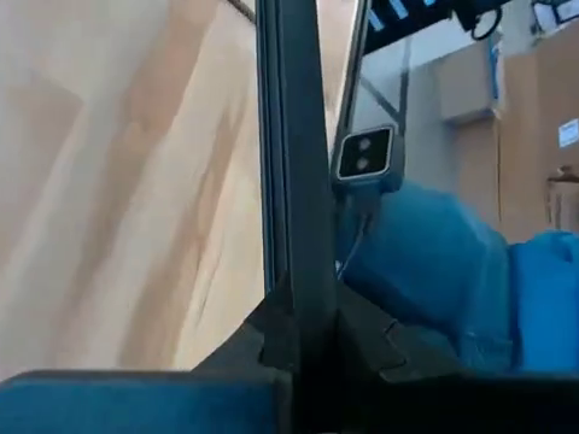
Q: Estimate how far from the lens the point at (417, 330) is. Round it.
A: 24 inches.
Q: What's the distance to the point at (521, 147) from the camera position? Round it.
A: 92 inches.
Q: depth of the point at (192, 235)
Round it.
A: 9 inches.
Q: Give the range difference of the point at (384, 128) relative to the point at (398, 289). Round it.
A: -11 inches.
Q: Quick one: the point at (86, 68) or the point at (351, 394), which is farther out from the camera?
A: The point at (86, 68).
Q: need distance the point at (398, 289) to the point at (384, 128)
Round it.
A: 14 inches.
